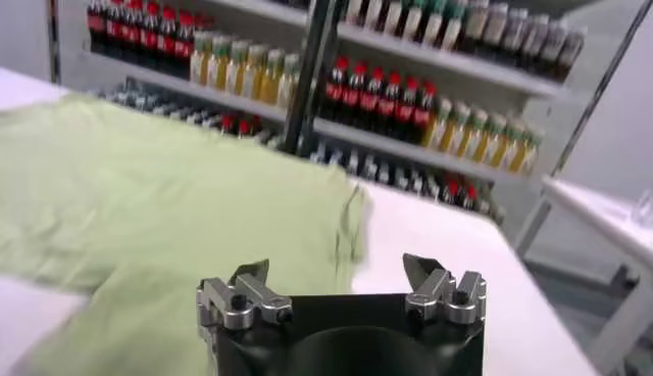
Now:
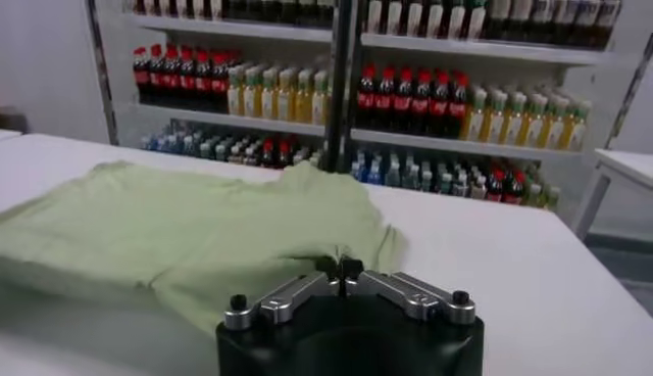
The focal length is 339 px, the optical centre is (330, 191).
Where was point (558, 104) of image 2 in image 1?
[515, 129]
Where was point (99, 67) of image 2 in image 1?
[48, 3]
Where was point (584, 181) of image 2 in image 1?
[528, 207]
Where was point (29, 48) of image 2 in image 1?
out of view
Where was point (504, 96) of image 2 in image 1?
[467, 112]
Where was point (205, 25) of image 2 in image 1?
out of view
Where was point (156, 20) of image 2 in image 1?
out of view
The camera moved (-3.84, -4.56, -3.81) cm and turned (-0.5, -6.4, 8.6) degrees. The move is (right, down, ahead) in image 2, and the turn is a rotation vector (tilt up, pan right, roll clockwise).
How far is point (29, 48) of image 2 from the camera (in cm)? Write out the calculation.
Same point in image 1: out of view, so can't triangulate
Depth by eye ~ 213.0 cm
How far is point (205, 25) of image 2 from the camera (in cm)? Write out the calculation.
Same point in image 1: out of view, so can't triangulate
Depth by eye ~ 131.6 cm
